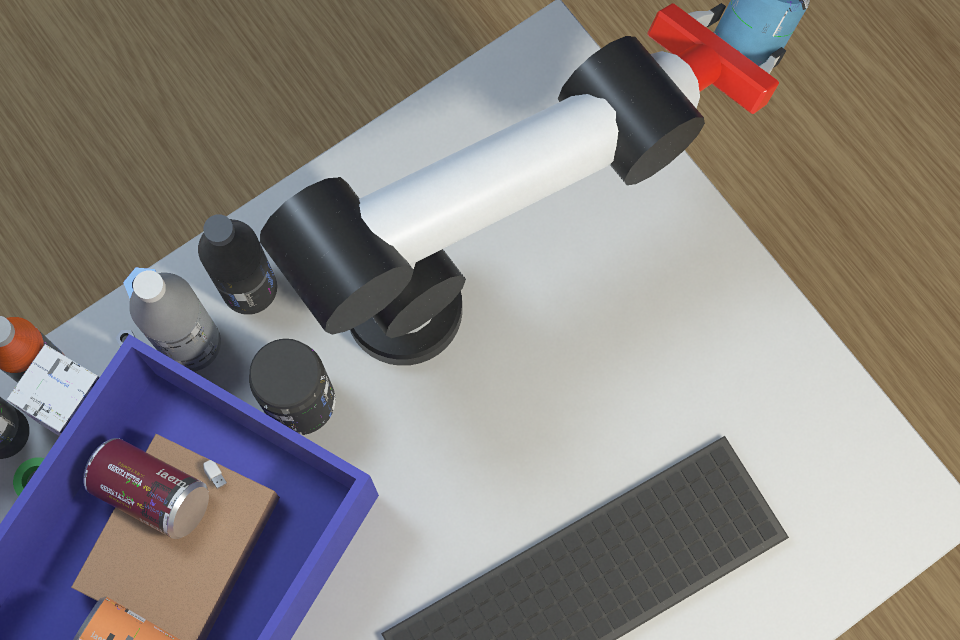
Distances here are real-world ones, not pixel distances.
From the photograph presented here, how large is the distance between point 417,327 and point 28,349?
0.410 metres

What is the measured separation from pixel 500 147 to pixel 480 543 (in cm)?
45.6

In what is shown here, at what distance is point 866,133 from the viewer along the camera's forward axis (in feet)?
8.472

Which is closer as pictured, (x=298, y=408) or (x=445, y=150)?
(x=298, y=408)

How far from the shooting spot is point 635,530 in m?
1.604

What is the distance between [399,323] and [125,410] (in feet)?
1.144

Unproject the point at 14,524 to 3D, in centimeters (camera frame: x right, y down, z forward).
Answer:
(-47.8, 21.0, 151.4)

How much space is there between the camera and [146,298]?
1.473 m

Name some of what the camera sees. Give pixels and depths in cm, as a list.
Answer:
- box (52,389): 154.8 cm
- can (146,488): 153.3 cm

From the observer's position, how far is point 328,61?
2.633 m

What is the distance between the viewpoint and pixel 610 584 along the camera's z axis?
1.585 m

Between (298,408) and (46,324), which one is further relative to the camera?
(46,324)

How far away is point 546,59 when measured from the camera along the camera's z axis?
1.781 m

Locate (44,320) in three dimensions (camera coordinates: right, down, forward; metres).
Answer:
(-0.738, 0.001, 2.501)

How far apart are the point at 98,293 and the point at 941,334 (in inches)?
56.16

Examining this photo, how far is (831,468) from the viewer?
1.635 metres

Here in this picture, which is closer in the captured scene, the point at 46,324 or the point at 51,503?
the point at 51,503

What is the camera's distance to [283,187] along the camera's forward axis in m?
1.737
